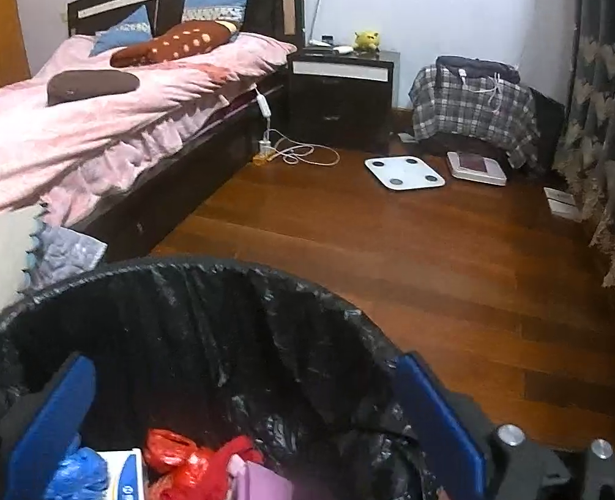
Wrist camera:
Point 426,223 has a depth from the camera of 130 cm.
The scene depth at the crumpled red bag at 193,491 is 27 cm.
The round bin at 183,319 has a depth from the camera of 32 cm.
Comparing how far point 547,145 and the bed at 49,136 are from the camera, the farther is point 547,145.
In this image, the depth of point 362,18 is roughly 171 cm.
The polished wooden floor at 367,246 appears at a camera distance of 119 cm.
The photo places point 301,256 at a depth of 115 cm.
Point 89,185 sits 87 cm from the camera.
